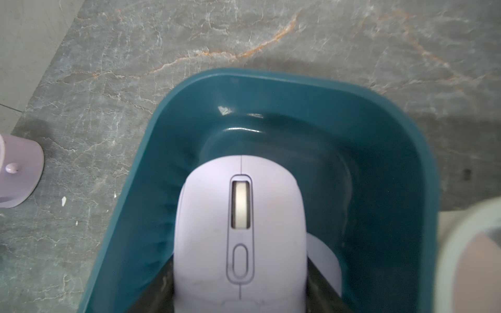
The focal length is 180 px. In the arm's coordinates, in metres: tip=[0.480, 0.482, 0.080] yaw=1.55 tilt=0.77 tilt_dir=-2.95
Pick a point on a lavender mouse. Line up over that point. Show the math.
Lavender mouse: at (240, 230)
Going straight down, the gripper lands at: (242, 256)
Error right in the picture ≈ 0.006 m
Error up in the picture ≈ 0.015 m
Picture right, in the arm's axes = (cos(yaw), sin(yaw)) = (cos(1.55), sin(1.55)) = (0.021, 1.000)
Picture up, in the arm's axes = (-sin(yaw), cos(yaw)) = (-1.000, 0.021)
Move = error right × picture right + error up × picture up = 0.006 × (0.021, 1.000) + 0.015 × (-1.000, 0.021) = (-0.015, 0.006) m
Target = tip + move = (0.480, 0.482) + (-0.015, 0.006) = (0.465, 0.488) m
Distance to move = √((-0.015)² + 0.006²) = 0.016 m
Already lined up (within 0.02 m)? 0.016 < 0.02, so yes
